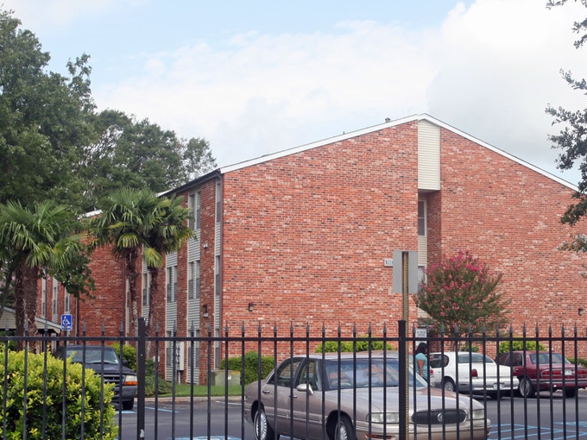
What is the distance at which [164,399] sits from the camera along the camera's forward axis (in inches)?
982

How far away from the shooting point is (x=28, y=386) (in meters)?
7.63

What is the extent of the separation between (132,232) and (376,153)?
10.4 metres

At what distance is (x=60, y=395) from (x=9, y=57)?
34.9 meters

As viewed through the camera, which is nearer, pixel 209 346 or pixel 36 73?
pixel 209 346

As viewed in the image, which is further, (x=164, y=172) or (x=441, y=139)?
(x=164, y=172)

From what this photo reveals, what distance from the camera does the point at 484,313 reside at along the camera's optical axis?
32151 mm

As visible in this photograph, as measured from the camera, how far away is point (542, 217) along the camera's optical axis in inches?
1537

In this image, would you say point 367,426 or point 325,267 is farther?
point 325,267

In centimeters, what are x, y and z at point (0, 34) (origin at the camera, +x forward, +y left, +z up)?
(4015, 1271, 807)

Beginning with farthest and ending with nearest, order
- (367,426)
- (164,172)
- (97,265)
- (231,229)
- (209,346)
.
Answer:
(164,172)
(97,265)
(231,229)
(367,426)
(209,346)

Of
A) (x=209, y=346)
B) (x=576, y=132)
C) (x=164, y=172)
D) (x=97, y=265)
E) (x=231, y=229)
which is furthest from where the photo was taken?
(x=164, y=172)

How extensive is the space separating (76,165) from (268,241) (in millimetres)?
13049

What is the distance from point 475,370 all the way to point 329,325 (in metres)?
18.2

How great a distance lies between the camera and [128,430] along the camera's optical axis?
16.9 metres

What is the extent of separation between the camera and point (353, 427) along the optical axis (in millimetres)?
10875

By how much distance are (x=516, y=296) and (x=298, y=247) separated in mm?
9696

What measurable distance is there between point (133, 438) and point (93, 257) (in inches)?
1328

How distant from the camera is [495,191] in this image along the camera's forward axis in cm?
3849

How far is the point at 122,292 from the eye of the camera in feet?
162

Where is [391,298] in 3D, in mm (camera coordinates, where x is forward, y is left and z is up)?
(37261, -4034, -3216)

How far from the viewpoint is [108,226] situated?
34.3 metres

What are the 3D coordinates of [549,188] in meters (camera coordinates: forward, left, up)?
(39.30, -11.16, 1.37)
